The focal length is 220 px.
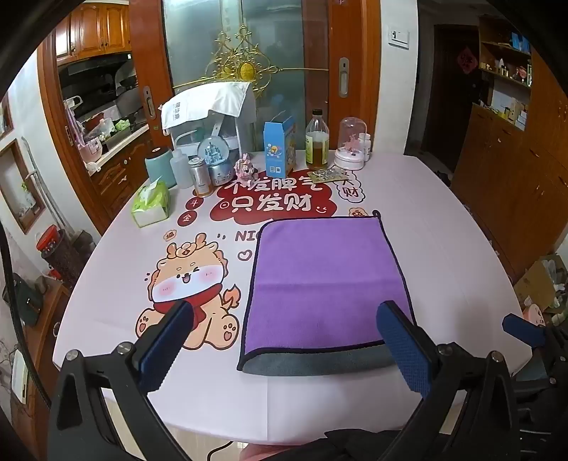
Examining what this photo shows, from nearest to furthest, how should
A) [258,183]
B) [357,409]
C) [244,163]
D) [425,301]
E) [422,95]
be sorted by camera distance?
[357,409] < [425,301] < [244,163] < [258,183] < [422,95]

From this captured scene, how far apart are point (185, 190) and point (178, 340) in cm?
65.0

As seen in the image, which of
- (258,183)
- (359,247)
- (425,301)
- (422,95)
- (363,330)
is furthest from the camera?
(422,95)

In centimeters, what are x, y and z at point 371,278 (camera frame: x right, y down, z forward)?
(16.7, 7.1, 38.5)

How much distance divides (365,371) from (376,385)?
0.102ft

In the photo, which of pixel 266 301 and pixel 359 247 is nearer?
pixel 266 301

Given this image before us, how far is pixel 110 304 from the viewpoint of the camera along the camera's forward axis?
1.177ft

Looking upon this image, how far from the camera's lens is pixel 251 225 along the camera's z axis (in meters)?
0.511

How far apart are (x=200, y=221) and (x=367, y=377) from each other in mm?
502

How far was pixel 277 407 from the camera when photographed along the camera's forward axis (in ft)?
0.797

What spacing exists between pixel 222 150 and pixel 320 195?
0.319 m

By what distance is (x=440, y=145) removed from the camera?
7.705 ft

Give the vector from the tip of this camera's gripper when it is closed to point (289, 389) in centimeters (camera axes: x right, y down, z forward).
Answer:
(1.0, 18.1, 13.2)

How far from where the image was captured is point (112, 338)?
0.303 meters

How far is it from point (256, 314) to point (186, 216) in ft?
1.152

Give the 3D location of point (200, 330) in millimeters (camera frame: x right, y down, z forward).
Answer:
(-141, 153, 332)

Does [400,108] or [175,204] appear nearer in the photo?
[175,204]

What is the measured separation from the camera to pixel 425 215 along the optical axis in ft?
1.678

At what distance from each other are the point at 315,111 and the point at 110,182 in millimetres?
1515

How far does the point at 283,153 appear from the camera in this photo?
58.8 centimetres

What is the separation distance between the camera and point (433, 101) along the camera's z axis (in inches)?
83.69

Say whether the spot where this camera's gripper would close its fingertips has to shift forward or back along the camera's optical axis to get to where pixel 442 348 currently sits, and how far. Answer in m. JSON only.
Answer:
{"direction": "back", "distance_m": 0.067}

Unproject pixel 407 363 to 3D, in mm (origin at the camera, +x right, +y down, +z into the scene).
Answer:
(55, 54, 73)

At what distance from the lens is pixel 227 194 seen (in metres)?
0.611

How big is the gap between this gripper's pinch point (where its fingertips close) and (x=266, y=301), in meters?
0.247

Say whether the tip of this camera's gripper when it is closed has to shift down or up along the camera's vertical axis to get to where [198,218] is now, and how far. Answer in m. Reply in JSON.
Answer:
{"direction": "up", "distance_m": 0.092}

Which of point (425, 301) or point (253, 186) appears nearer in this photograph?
point (425, 301)
